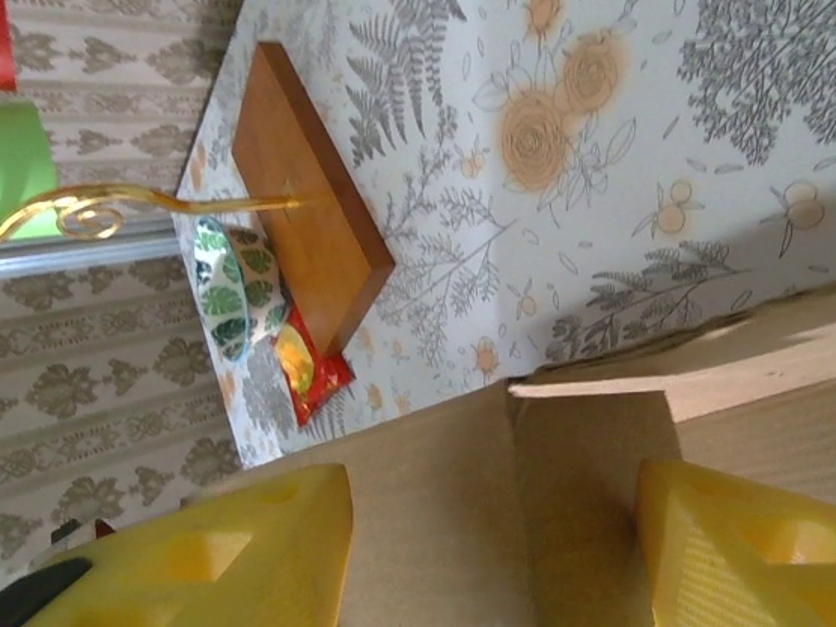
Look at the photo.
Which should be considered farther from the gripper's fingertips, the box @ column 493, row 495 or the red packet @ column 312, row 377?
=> The red packet
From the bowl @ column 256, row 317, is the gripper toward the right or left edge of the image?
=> Right
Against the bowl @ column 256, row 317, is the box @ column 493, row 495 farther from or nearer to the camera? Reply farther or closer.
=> Closer
